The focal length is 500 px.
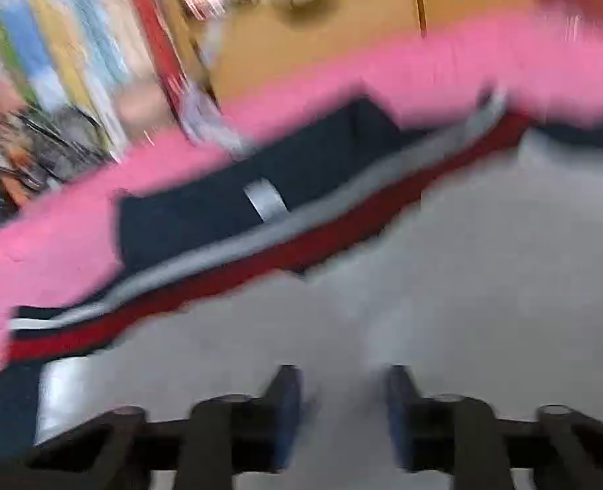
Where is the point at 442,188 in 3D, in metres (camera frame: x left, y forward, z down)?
(-0.066, 0.228, -0.027)

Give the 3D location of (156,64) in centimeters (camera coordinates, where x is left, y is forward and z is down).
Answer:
(13.1, 41.0, -16.0)

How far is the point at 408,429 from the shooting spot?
0.095m

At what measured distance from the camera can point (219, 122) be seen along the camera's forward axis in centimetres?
39.7

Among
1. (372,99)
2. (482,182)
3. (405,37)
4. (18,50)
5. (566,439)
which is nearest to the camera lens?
(566,439)

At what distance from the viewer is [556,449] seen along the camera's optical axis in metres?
0.072

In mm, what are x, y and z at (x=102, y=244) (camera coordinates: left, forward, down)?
(137, 323, -1)

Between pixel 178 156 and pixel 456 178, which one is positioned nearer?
pixel 456 178

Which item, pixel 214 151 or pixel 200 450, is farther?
pixel 214 151

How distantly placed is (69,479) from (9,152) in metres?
0.417

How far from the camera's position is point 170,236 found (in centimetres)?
25.2

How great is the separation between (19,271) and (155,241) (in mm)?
158

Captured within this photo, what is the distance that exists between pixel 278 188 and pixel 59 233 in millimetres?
196

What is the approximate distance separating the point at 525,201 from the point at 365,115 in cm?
12.5

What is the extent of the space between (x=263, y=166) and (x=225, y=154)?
0.294 ft

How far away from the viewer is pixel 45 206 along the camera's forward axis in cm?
39.5

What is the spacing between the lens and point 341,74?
433mm

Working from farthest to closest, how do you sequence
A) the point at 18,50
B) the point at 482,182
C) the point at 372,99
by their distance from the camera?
the point at 18,50, the point at 372,99, the point at 482,182

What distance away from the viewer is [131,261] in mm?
246

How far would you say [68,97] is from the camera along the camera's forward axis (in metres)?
0.415

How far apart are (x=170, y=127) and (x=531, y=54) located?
33.7 cm

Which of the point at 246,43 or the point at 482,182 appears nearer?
the point at 482,182

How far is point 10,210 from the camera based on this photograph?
1.320 feet
